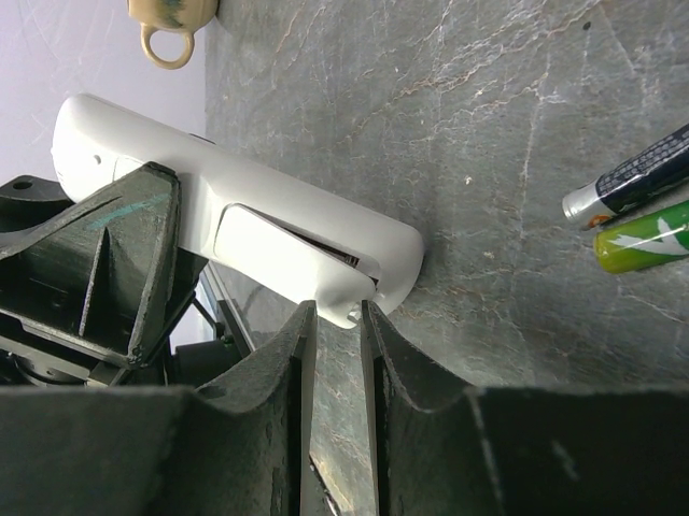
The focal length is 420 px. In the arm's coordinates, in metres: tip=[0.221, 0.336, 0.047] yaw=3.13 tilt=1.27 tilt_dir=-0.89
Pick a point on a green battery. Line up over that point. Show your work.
Green battery: pixel (651, 241)
Spot straight below the gripper: (336, 310)
Offset right in the image ≈ 0.087 m
Offset up in the image ≈ 0.025 m
Image right, in the arm's axes = (cos(yaw), sin(yaw)) = (cos(3.13), sin(3.13)) = (-1.000, 0.012)
Image up, in the arm's axes = (-sin(yaw), cos(yaw)) = (-0.012, -1.000)
Move = offset right · image right + offset up · image up = 0.087 · (-1.000, 0.012) + 0.025 · (-0.012, -1.000) = (-0.087, -0.024) m
Target = tip + move = (0.221, 0.336) + (-0.087, -0.024) = (0.134, 0.312) m
Distance to move = √((-0.087)² + (-0.024)²) = 0.090 m
Lined up to begin with (within 0.02 m)? 0.090 ≥ 0.02, so no
